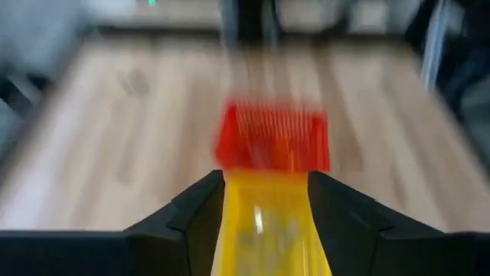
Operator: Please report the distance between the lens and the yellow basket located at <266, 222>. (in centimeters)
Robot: 32.9 centimeters
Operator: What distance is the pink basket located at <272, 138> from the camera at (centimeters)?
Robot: 40.1 centimeters
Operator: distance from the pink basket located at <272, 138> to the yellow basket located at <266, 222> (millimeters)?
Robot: 134 millimeters
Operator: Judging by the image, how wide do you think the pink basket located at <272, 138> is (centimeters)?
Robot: 9.8 centimeters
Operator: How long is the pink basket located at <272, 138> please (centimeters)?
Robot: 15.4 centimeters
